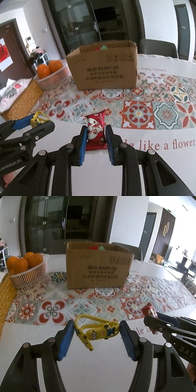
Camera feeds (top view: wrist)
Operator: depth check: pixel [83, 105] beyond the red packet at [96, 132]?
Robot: yes
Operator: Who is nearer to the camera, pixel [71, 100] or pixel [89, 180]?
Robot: pixel [89, 180]
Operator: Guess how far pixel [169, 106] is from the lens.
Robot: 0.232 metres
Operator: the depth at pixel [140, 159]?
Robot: 0.058 metres
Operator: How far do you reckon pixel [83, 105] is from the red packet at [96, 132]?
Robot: 0.215 metres
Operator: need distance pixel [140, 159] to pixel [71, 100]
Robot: 0.330 metres
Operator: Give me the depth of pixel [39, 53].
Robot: 1.448 metres
